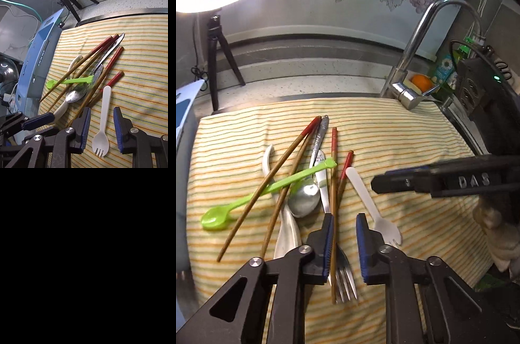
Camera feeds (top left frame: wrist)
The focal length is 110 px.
real distance the point at (59, 49) to the white spork @ (102, 125) ... 24.8 cm
the white spork @ (102, 125) vs the point at (22, 33) farther ... the point at (22, 33)
depth of the point at (35, 108) ... 38.2 cm
distance to the point at (45, 109) minus distance to the point at (86, 156) ... 11.6 cm
